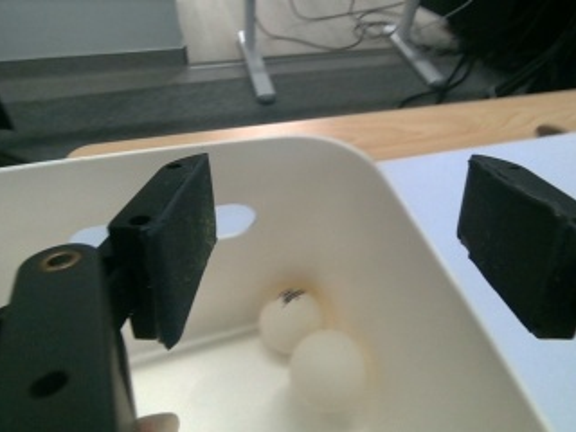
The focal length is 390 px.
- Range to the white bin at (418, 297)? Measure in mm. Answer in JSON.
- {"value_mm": 146}
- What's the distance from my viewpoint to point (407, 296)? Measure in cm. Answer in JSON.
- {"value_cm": 15}
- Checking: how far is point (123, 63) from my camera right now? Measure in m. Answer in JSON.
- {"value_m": 1.67}
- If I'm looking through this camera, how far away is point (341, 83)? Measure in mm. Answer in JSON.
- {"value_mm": 1754}
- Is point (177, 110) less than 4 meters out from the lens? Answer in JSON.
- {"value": true}
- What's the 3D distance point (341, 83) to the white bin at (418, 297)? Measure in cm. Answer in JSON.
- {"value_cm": 174}
